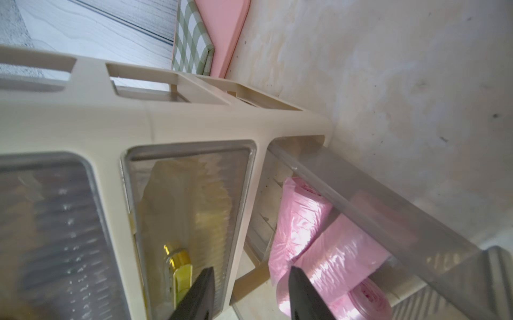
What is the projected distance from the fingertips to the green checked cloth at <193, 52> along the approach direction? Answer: 30.2 cm.
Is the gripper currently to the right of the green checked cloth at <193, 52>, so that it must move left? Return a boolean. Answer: True
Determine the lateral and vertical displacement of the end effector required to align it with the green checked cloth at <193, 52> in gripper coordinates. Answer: Left: 10.8 cm; up: 11.7 cm.
